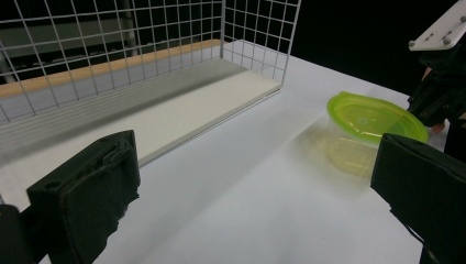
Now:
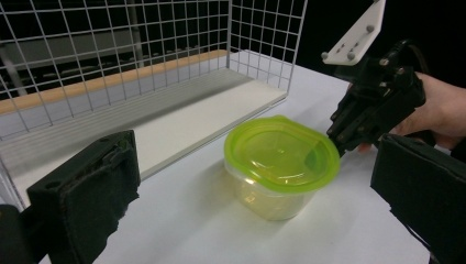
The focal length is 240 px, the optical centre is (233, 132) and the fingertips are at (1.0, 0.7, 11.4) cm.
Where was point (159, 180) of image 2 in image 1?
[156, 169]
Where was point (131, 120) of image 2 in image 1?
[120, 110]
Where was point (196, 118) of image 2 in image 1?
[188, 108]
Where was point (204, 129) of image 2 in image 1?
[197, 119]
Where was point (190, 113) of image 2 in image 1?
[182, 104]
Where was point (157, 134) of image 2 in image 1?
[149, 124]
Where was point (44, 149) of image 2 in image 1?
[26, 139]
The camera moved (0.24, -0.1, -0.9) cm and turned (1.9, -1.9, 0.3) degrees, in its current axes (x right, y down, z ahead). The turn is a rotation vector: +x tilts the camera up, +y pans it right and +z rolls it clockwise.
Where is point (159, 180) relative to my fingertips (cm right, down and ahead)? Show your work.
Same point in image 1: (156, 169)
Lens distortion: small
Corrected for the turn = (156, 169) rotated by (-1.9, 1.9, -0.3) degrees = (164, 177)
Shift in x = 164 - 159 = 5 px, too small to triangulate
Depth by eye ~ 25.9 cm
Right of the camera = (x - centre x) * depth / focal length = (159 - 233) * 25.9 / 240 = -8.0 cm
Down from the camera = (y - centre y) * depth / focal length = (180 - 132) * 25.9 / 240 = 5.2 cm
From the fingertips = (right, down, depth) - fingertips = (-8.0, 5.2, 25.9) - (1.0, 0.7, 11.4) = (-9.0, 4.5, 14.5) cm
Would closing now pinch that exact spot? no
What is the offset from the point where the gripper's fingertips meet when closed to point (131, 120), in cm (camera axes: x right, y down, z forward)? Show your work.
Same point in image 1: (120, 110)
Lens distortion: small
Corrected for the turn = (120, 110) rotated by (-1.9, 1.9, -0.3) degrees = (130, 119)
Shift in x = 130 - 131 = -1 px, too small to triangulate
Depth by eye ~ 32.6 cm
Right of the camera = (x - centre x) * depth / focal length = (131 - 233) * 32.6 / 240 = -13.9 cm
Down from the camera = (y - centre y) * depth / focal length = (120 - 132) * 32.6 / 240 = -1.6 cm
From the fingertips = (right, down, depth) - fingertips = (-13.9, -1.6, 32.6) - (1.0, 0.7, 11.4) = (-14.9, -2.3, 21.2) cm
Would closing now pinch that exact spot? no
